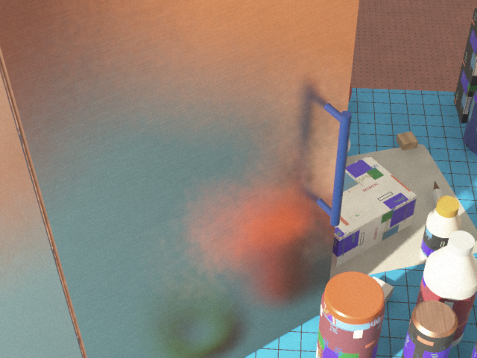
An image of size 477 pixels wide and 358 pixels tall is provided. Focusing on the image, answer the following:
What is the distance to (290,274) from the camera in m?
0.95

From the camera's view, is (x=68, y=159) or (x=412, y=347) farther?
(x=412, y=347)

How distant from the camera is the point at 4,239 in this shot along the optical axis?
0.67 meters

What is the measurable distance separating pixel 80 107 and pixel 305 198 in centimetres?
33.8

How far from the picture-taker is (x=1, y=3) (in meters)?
0.52

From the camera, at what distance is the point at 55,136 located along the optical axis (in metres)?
0.61

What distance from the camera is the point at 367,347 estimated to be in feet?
3.05

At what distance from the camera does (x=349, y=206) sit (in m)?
1.12

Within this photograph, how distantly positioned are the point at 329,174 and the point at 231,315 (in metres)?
0.21

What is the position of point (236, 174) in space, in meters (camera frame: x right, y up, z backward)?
(-0.002, 0.004, -0.774)

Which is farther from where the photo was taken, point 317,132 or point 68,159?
point 317,132

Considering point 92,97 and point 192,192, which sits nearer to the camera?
point 92,97

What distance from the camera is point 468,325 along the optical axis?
3.426ft

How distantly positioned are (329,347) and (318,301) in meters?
0.10

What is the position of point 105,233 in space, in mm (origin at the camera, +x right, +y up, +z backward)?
(-124, -50, -716)

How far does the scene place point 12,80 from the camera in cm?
56.1

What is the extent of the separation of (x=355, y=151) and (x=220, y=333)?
1.584ft
